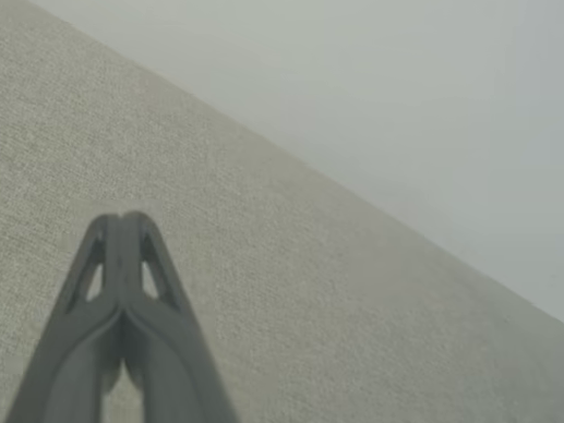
The extra depth of point (x=491, y=35) over point (x=548, y=385) is 0.195 m.
The extra depth of point (x=327, y=149) over point (x=397, y=260) is 0.286 m.
The extra depth of point (x=380, y=39) over point (x=369, y=329) is 0.314 m.
Along the camera's viewing axis, point (x=488, y=120) is 0.763 m out.
The straight-line distance between point (x=369, y=329) and point (x=397, y=260) is 0.127 m.
The real-world distance between point (x=380, y=39) and point (x=327, y=149) is approximately 0.159 m.
The straight-line distance between point (x=491, y=35) and point (x=548, y=385) is 0.400 m.
